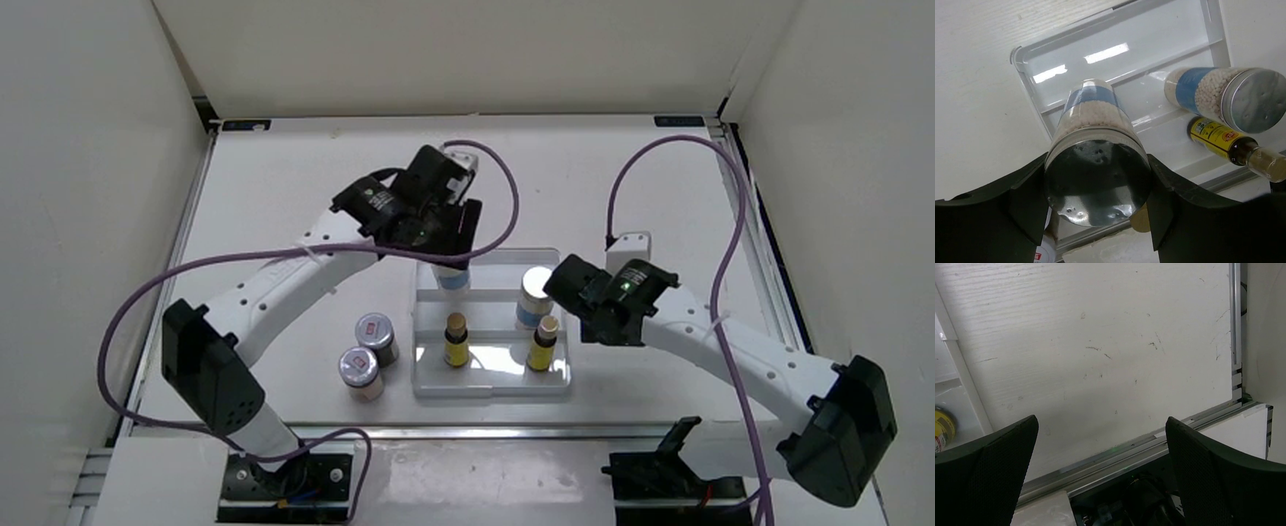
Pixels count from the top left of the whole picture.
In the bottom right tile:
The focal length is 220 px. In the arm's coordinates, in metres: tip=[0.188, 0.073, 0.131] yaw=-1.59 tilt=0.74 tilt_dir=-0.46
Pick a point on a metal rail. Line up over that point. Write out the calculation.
Metal rail: pixel (1143, 446)
Spot straight below the gripper: (1068, 389)
Gap right in the picture: about 0.115 m
Gap up in the picture: about -0.102 m
Picture right, in the arm's axes = (cos(yaw), sin(yaw)) = (cos(-1.59), sin(-1.59)) = (-0.019, -1.000)
Picture up, in the arm's axes = (-sin(yaw), cos(yaw)) = (1.000, -0.019)
Move = gap right * picture right + gap up * picture up = 0.115 * (-0.019, -1.000) + (-0.102) * (1.000, -0.019) = (-0.104, -0.113) m
Target = tip + move = (0.188, 0.073) + (-0.104, -0.113) = (0.084, -0.040) m
Length of the move = sqrt((-0.104)^2 + (-0.113)^2) = 0.154 m
Lined up before the move (within 0.02 m)? 0.154 >= 0.02, so no
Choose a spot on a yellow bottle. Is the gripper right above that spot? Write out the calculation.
Yellow bottle: pixel (940, 427)
Spot straight below the gripper: (1068, 389)
Gap right in the picture: about -0.122 m
Gap up in the picture: about -0.019 m
Picture right, in the arm's axes = (cos(yaw), sin(yaw)) = (cos(-1.59), sin(-1.59)) = (-0.019, -1.000)
Picture up, in the arm's axes = (-sin(yaw), cos(yaw)) = (1.000, -0.019)
Move = gap right * picture right + gap up * picture up = -0.122 * (-0.019, -1.000) + (-0.019) * (1.000, -0.019) = (-0.017, 0.122) m
Target = tip + move = (0.188, 0.073) + (-0.017, 0.122) = (0.171, 0.195) m
Length of the move = sqrt((-0.017)^2 + 0.122^2) = 0.123 m
Lined up (within 0.02 m)? 0.123 >= 0.02, so no
